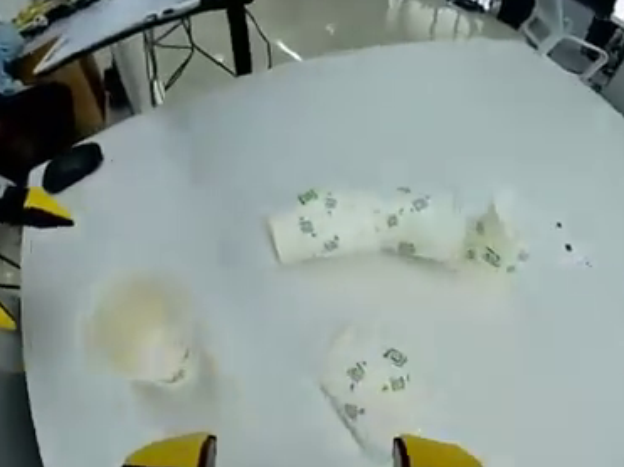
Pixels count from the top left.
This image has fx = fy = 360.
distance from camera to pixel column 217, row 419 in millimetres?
236 millimetres

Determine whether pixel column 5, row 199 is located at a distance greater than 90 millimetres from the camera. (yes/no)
yes

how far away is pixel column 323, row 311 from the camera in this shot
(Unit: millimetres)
293 millimetres

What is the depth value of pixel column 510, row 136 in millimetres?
459 millimetres

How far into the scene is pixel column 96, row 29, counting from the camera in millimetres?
413 millimetres

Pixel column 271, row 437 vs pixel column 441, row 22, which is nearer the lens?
pixel column 271, row 437

